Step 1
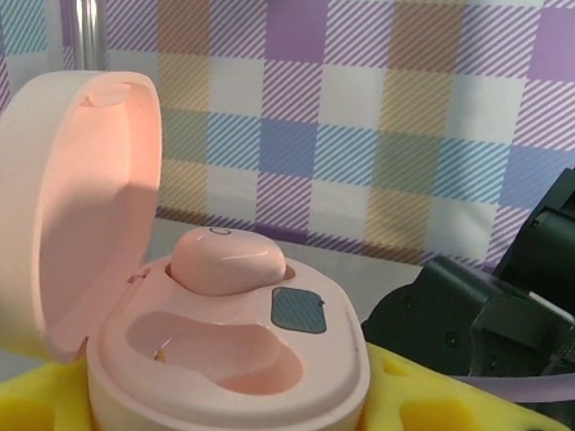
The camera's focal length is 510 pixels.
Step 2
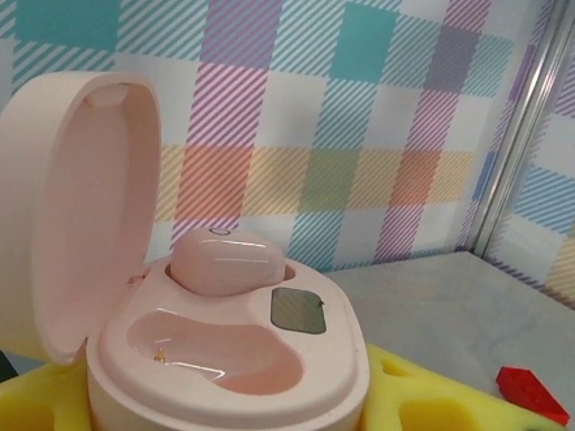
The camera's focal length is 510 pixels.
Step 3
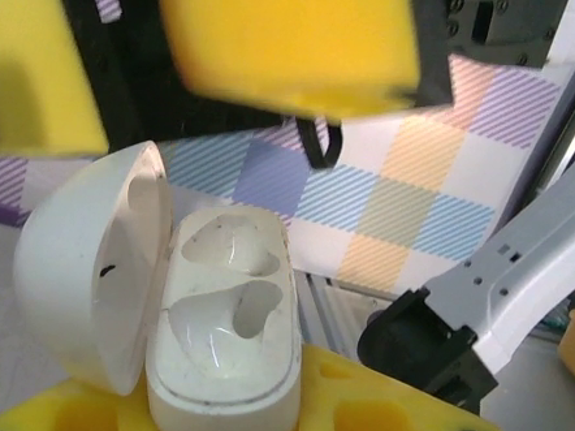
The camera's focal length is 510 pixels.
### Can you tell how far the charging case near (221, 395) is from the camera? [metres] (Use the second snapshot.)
0.057 m.

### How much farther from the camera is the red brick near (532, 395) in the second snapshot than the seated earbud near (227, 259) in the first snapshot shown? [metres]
0.394 m.

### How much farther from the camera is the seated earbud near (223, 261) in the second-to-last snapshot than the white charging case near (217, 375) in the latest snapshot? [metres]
0.026 m.

